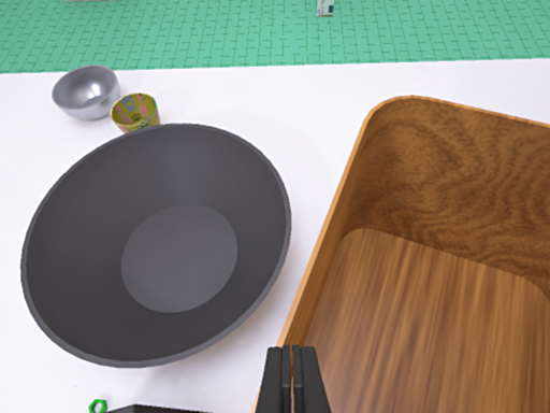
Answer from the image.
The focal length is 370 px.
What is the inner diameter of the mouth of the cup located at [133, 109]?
5.1 cm

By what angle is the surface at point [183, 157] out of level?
53°

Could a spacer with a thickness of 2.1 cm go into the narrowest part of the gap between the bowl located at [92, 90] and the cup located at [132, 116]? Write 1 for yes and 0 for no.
1

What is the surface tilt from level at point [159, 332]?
50°

